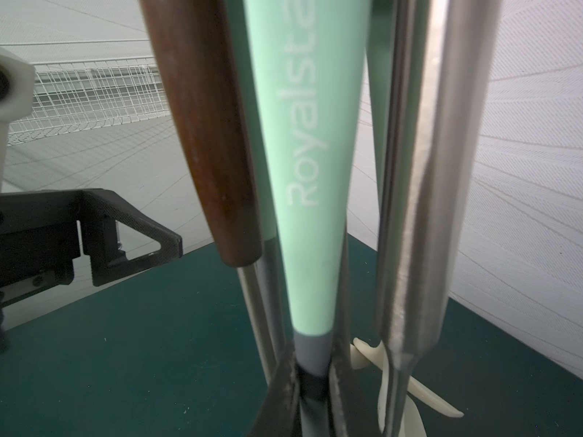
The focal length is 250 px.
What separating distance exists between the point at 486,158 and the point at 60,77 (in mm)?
717

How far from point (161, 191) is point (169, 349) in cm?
34.5

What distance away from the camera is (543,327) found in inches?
13.02

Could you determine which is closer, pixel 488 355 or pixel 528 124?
pixel 528 124

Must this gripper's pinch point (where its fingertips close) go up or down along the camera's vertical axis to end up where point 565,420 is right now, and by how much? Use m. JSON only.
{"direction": "down", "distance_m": 0.176}

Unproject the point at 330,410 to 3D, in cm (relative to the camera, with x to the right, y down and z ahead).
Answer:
(1.2, 5.4, 7.5)

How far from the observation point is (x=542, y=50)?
247 millimetres

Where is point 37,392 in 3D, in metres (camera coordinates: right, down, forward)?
(-0.380, 0.244, 0.406)

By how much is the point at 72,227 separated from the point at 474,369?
47.2 cm

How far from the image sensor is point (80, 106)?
1.600 feet

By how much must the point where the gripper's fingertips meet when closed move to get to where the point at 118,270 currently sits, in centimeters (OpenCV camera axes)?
(-13.8, -1.2, 10.2)

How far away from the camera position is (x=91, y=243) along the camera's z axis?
0.180 meters

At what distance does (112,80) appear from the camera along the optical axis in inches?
19.48

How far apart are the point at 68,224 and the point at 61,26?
1.600ft

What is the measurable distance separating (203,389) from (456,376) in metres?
0.357

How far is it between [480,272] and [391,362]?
0.423 m

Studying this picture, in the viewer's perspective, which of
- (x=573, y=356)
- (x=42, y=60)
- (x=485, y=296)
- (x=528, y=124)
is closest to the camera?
(x=528, y=124)

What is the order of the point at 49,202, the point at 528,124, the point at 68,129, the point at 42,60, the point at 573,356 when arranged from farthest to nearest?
the point at 68,129 → the point at 42,60 → the point at 573,356 → the point at 528,124 → the point at 49,202

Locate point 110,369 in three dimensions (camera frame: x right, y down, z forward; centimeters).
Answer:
(-28.6, 22.4, 42.0)

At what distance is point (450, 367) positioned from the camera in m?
0.338

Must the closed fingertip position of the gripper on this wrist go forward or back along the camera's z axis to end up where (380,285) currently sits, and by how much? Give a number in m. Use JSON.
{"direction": "back", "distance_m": 0.021}

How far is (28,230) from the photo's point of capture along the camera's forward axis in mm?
150

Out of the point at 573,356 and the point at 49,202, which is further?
the point at 573,356

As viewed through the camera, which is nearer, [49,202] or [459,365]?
[49,202]

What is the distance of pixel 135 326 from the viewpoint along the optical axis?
19.19 inches

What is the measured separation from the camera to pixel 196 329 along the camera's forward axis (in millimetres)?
460

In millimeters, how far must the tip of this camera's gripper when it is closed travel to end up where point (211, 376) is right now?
359
